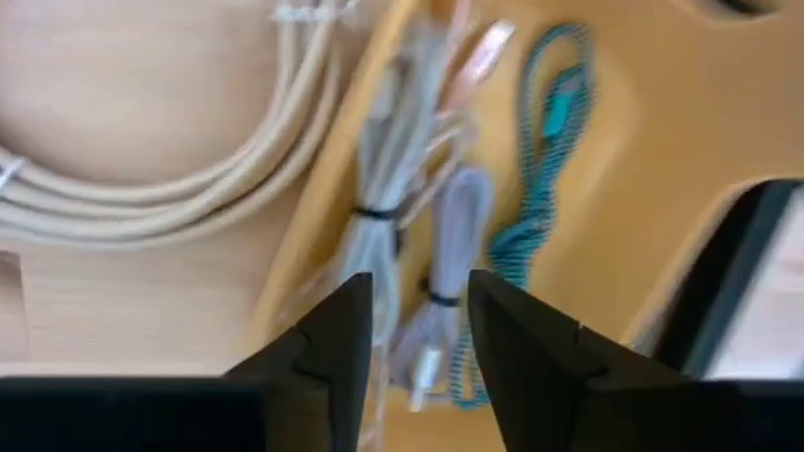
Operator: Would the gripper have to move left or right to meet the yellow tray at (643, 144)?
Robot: Should be right.
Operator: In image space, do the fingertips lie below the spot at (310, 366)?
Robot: No.
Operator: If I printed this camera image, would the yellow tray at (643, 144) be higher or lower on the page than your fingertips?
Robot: The yellow tray at (643, 144) is higher in the camera image.
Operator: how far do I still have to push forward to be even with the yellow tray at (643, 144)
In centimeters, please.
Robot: That'd be 7.7 centimeters.
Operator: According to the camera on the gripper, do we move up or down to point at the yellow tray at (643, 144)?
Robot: That's a move up.
